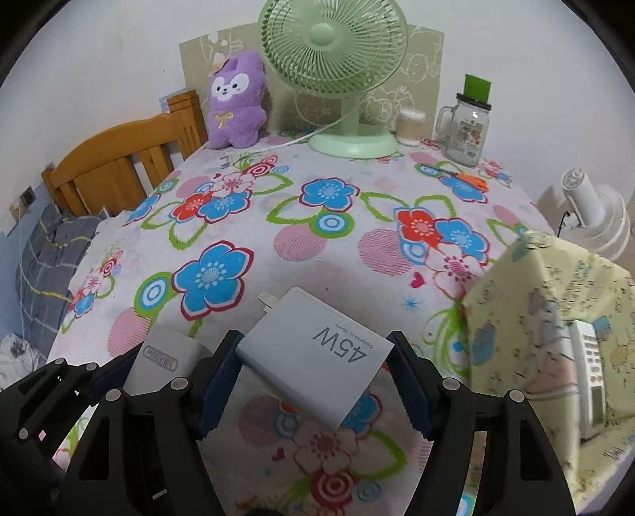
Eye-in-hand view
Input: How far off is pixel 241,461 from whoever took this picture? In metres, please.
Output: 0.118 metres
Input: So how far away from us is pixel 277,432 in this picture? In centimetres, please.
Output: 13.3 centimetres
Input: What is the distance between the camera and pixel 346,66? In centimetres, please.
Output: 23.8 centimetres
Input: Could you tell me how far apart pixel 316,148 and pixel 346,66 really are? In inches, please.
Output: 6.9 inches
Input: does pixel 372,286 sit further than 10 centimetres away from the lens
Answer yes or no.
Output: yes
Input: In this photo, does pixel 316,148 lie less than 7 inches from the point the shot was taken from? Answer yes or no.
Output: no
